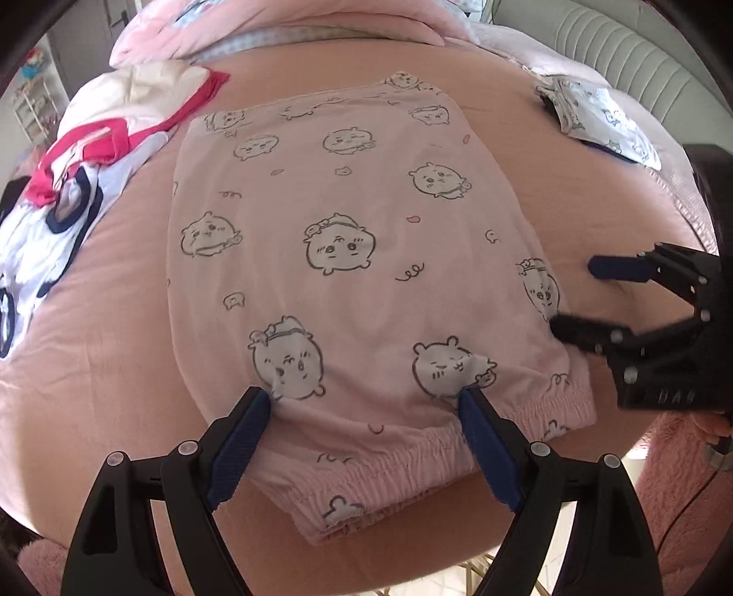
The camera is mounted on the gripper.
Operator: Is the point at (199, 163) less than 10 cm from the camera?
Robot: No.
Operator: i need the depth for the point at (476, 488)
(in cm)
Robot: Around 10.7 cm.
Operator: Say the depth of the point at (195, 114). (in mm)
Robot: Around 266 mm.
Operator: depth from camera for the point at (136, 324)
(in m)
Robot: Around 0.136 m.
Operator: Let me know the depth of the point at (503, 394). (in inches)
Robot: Around 4.6 in.
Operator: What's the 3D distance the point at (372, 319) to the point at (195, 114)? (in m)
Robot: Around 0.388 m.
